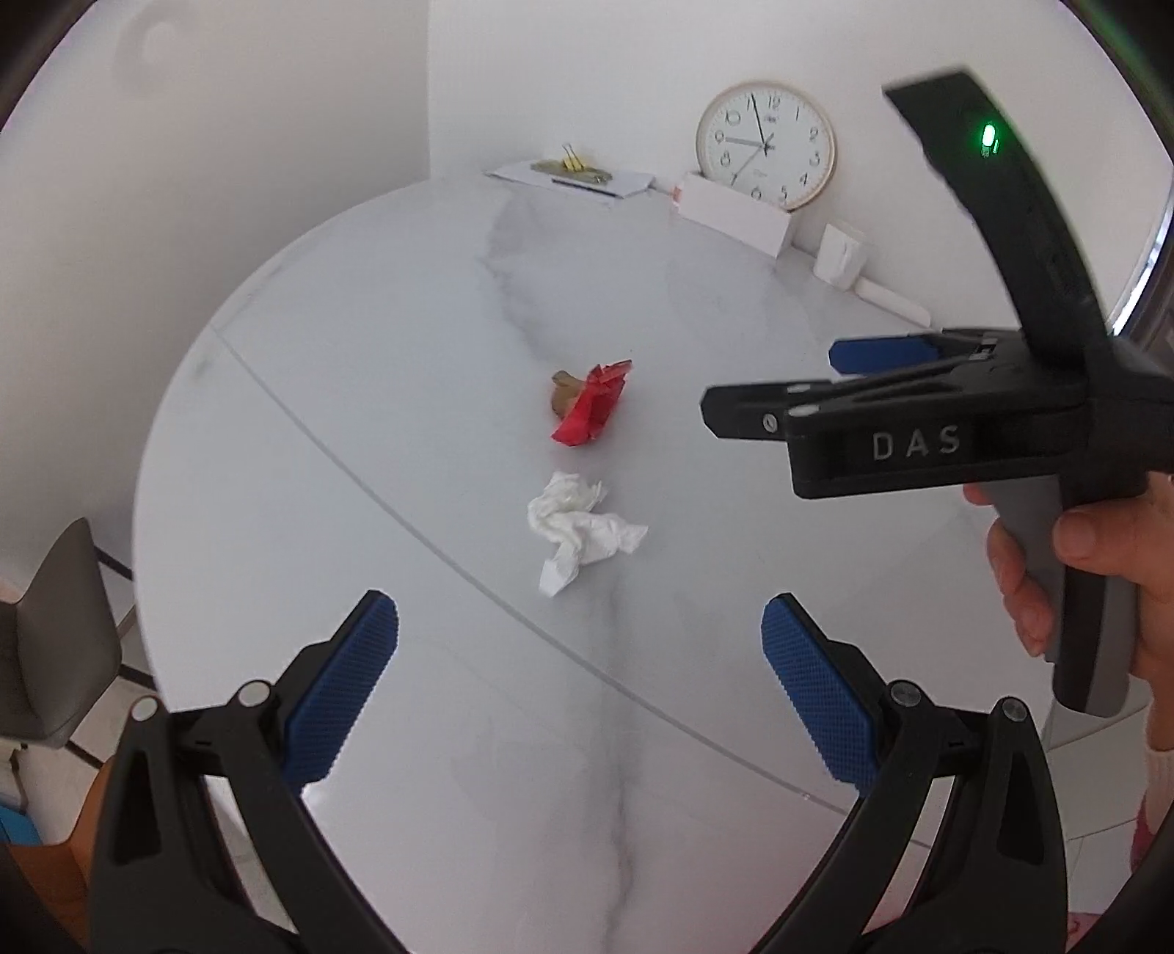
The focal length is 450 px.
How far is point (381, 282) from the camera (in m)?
0.478
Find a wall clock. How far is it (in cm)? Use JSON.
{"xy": [765, 144], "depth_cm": 55.8}
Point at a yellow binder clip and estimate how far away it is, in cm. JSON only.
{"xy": [573, 175], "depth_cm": 74.8}
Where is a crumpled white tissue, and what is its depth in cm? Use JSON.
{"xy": [579, 531], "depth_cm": 28.7}
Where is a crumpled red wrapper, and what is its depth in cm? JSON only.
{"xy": [591, 410], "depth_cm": 32.5}
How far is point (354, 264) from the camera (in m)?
0.505
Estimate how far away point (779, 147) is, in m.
0.547
